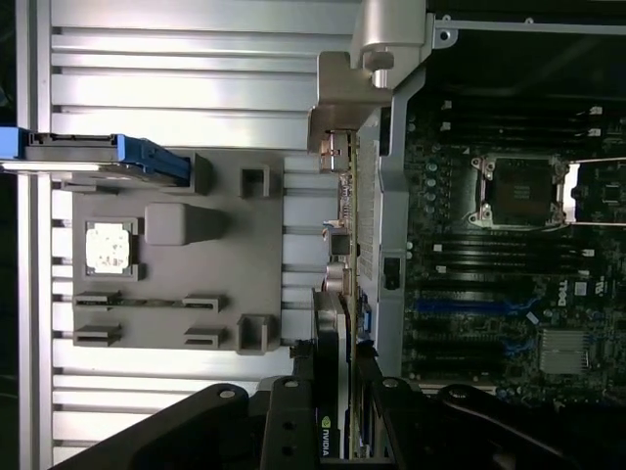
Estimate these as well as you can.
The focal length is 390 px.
Estimate how far from the lens the CPU socket at x=518, y=186 is. about 0.380m
Measure the width of the CPU socket at x=518, y=186 from the image. about 0.085m
